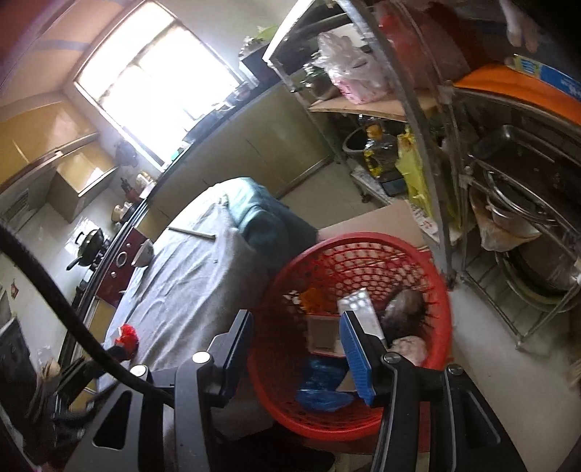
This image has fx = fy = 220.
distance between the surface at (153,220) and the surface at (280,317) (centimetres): 149.2
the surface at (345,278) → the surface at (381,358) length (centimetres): 25.6
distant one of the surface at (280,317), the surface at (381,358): surface at (280,317)
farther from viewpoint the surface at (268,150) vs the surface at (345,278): surface at (268,150)
